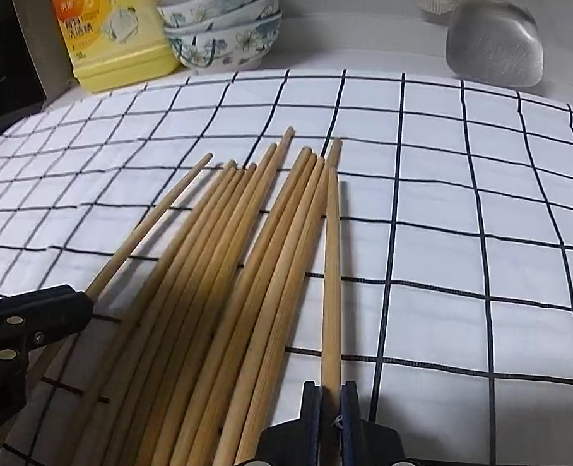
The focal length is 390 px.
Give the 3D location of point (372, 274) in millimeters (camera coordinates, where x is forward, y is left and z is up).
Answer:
(171, -39, -19)

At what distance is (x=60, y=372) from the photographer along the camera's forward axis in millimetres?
152

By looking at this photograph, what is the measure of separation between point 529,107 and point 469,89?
0.05 metres

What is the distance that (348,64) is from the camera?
368 millimetres

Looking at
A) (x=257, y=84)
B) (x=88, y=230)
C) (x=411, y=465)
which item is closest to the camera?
(x=411, y=465)

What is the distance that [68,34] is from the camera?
1.157 ft

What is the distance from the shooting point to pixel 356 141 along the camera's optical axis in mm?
251

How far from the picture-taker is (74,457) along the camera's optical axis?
123 millimetres

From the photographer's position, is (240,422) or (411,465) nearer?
(411,465)

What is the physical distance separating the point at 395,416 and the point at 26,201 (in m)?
0.31

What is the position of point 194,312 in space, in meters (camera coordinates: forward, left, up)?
(0.163, 0.040, -0.034)

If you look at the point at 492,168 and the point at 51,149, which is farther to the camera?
the point at 51,149

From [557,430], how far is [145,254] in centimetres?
21.1

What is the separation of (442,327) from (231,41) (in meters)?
0.30

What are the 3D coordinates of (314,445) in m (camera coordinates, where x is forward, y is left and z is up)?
(0.081, -0.006, -0.049)

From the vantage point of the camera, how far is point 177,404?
133 millimetres

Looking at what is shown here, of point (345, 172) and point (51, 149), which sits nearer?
point (345, 172)

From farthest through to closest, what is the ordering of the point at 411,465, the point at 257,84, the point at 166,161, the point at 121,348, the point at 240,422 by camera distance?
the point at 257,84 → the point at 166,161 → the point at 121,348 → the point at 240,422 → the point at 411,465

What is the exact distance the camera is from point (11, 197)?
277mm

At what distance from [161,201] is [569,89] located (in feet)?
1.41

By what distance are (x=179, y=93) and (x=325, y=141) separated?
154 mm

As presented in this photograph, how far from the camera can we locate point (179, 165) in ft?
0.84

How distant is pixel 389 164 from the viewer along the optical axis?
23.0 centimetres
